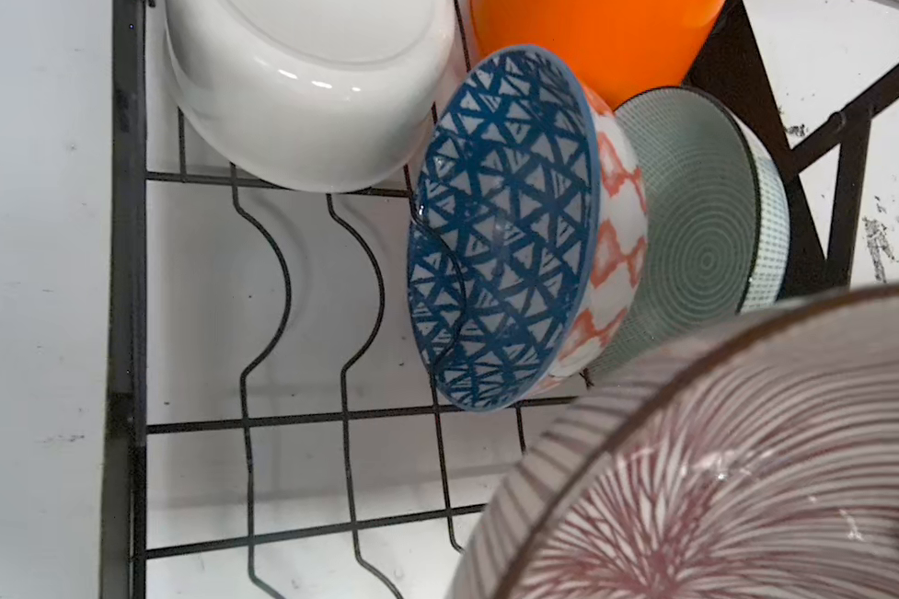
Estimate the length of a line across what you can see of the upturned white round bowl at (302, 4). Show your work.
Real span ≈ 10.4 cm
Opposite edges: (164, 41), (454, 2)
Span in pixels = √((454 − 164)² + (41 − 2)²) = 293 px
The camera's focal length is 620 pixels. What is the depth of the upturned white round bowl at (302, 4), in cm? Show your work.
Distance = focal length × real span ÷ span in pixels = 620 × 10.4 ÷ 293 = 22.0 cm
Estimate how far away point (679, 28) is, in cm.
26.8
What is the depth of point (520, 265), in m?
0.268
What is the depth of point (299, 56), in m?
0.202
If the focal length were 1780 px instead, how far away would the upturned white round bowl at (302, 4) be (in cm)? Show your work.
Distance = focal length × real span ÷ span in pixels = 1780 × 10.4 ÷ 293 = 63.2 cm
